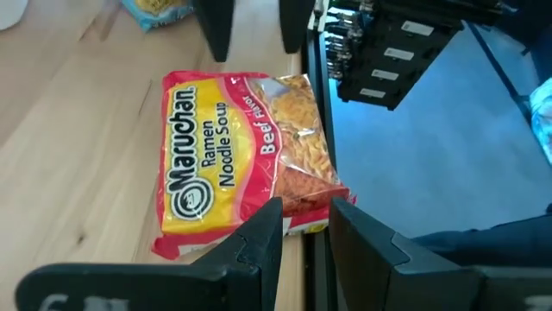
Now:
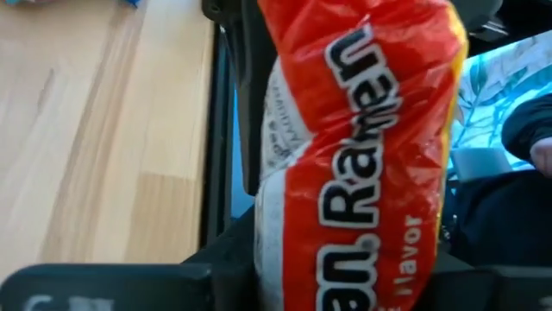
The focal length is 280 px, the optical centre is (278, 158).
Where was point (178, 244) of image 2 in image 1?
hidden
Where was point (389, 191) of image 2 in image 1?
moved
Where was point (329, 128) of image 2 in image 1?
moved
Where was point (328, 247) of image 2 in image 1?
moved
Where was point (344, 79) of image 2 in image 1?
moved
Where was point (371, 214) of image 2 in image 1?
moved
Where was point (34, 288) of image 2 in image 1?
on the gripper
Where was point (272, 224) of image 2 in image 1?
moved
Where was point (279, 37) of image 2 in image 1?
moved
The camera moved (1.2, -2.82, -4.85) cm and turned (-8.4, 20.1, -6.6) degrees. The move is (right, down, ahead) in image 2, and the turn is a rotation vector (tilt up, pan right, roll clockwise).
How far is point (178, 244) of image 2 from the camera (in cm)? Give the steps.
Same point in image 1: hidden, so can't triangulate
Depth by eye ~ 21.5 cm
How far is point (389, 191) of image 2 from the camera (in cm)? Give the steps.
Same point in image 1: it moved, so can't triangulate
Depth by eye ~ 5.4 cm
